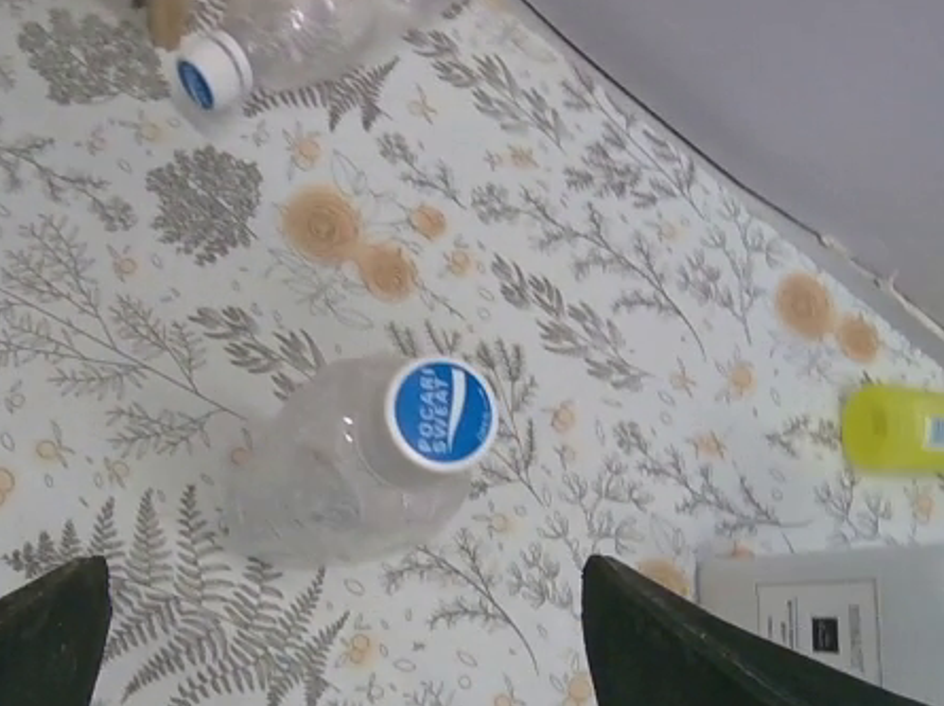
Prompt: Is the target, the blue cap @ [442, 406], left or right of where the fingers are?
Response: Right.

Prompt: Is the target, the labelled bottle @ [898, 429], left or right of where the fingers are?
Response: Right.

Prompt: Is the blue cap @ [442, 406] still farther away than 10 centimetres along the line the tool tip is pointing? (yes/no)
Response: No.

Prompt: how far ahead along the gripper direction is the labelled bottle @ [898, 429]
Say it as you would aloud.
Response: Twenty-three centimetres.

